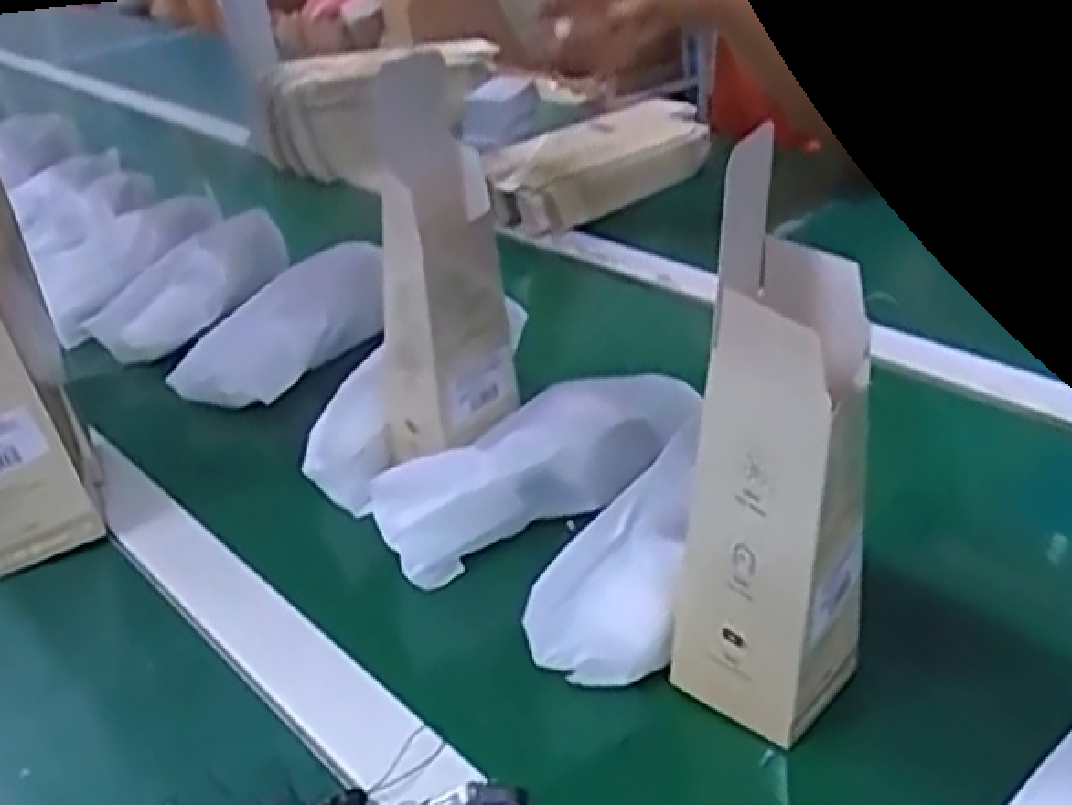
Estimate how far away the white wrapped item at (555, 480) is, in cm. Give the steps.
Edge pixels: (385, 545), (691, 388)
Real size ≈ 19.2 cm
Size in pixels = √((691 - 385)² + (545 - 388)²) = 344 px
Focal length ≈ 1110 px
Depth = focal length × real size / size in pixels = 1110 × 19.2 / 344 = 62.0 cm
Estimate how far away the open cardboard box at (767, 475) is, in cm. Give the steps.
Edge pixels: (767, 123), (720, 714)
Real size ≈ 23.6 cm
Size in pixels = √((767 - 720)² + (714 - 123)²) = 593 px
Depth = focal length × real size / size in pixels = 1110 × 23.6 / 593 = 44.2 cm
